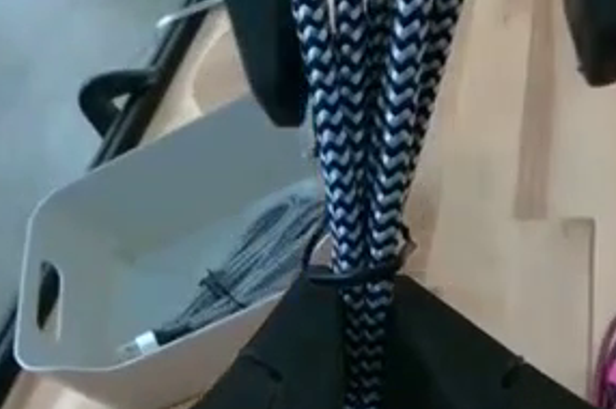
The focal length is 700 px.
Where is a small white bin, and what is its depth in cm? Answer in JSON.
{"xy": [138, 227], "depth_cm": 47.2}
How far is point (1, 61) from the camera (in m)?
3.115
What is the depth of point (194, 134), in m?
0.437
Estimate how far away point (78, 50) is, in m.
2.889
